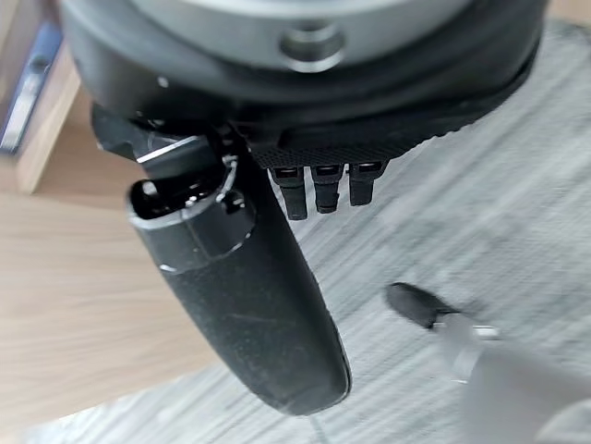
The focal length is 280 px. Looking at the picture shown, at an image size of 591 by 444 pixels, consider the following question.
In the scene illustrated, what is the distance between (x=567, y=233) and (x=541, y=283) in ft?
0.296

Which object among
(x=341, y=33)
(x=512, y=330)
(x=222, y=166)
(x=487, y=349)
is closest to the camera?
(x=341, y=33)

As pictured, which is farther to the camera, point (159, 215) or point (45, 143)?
point (45, 143)

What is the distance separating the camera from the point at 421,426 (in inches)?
21.93

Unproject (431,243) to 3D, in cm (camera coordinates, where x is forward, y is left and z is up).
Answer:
(56.5, -27.9, -2.4)

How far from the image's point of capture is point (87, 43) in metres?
0.045

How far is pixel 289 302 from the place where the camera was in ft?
0.254

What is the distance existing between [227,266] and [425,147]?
0.618 meters

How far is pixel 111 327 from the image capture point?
0.597m

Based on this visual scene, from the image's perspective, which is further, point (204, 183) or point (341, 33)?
point (204, 183)

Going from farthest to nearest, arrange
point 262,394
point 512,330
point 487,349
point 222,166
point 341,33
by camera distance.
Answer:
point 512,330 → point 487,349 → point 262,394 → point 222,166 → point 341,33

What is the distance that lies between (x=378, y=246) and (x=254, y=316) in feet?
1.921

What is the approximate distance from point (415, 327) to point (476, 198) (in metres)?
0.279

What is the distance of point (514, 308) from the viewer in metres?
0.485

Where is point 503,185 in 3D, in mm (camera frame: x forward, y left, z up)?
(507, -379, 83)

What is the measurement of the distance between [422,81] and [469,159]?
1.937ft

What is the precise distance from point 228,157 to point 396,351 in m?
0.635

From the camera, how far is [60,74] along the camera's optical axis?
43.9 centimetres

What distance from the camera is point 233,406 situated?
81.8 cm

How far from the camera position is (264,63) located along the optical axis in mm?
48

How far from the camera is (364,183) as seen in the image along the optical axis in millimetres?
137

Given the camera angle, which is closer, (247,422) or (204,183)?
(204,183)

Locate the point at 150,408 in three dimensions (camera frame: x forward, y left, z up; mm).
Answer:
(1034, 521, -644)
